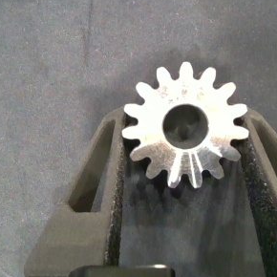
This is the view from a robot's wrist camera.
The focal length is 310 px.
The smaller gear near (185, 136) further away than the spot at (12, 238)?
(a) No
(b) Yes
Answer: (a)
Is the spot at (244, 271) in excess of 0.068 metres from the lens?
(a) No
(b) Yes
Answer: (b)
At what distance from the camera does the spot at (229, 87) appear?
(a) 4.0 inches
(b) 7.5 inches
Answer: (a)
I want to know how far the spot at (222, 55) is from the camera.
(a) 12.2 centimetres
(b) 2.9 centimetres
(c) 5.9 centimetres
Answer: (a)
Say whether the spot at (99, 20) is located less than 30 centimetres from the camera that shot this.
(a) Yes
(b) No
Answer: (a)
